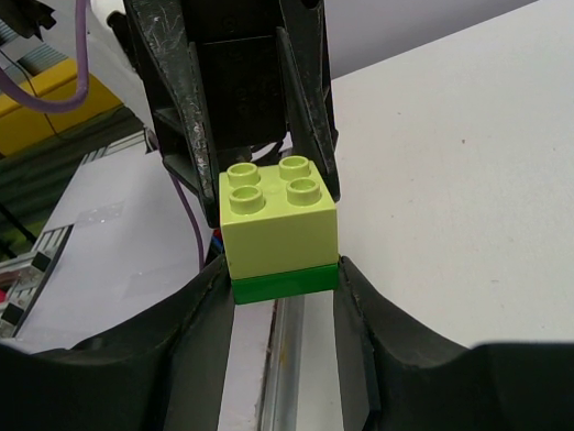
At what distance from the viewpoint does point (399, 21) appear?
2.309 ft

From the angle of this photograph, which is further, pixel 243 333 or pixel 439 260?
pixel 243 333

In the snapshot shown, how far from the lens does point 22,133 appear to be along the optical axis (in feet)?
11.779

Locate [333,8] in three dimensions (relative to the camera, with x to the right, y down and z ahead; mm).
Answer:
(77, -340, 701)

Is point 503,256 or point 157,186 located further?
point 157,186

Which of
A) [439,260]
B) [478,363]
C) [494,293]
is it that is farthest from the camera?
[439,260]

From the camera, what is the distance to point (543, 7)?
602 mm

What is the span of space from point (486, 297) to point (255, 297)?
330 millimetres

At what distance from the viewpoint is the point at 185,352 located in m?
0.080

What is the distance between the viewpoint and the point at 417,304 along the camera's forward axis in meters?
0.421

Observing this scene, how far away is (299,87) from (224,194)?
5.2cm

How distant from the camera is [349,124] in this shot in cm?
65.4

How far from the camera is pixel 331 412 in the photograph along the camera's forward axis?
39.6 centimetres

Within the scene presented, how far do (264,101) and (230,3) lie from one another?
1.72 inches

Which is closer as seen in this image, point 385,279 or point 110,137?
point 385,279

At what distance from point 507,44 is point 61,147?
134.35 inches

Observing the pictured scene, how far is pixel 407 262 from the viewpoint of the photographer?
1.496 ft

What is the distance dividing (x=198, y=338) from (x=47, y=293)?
31.53 inches

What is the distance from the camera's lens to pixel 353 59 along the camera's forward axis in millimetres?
764

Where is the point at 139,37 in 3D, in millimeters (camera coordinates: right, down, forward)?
(-60, -72, 177)

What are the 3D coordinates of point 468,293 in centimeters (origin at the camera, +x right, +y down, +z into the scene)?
(17.3, 7.4, 40.1)

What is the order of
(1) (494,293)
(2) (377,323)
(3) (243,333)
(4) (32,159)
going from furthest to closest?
(4) (32,159)
(3) (243,333)
(1) (494,293)
(2) (377,323)

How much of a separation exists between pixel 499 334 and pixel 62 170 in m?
3.193
